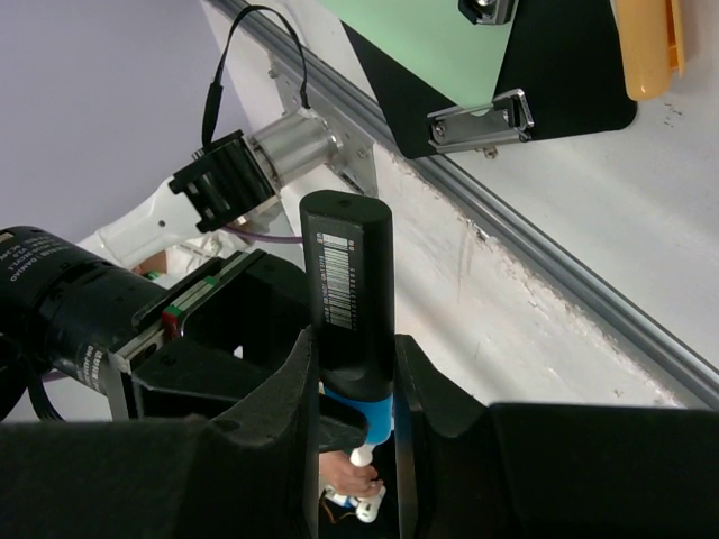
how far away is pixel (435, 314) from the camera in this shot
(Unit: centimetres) 55
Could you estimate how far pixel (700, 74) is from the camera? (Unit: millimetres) 159
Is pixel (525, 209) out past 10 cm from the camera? yes
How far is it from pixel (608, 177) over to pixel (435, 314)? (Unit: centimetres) 35
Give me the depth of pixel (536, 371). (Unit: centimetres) 40
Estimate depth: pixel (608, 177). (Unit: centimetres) 22
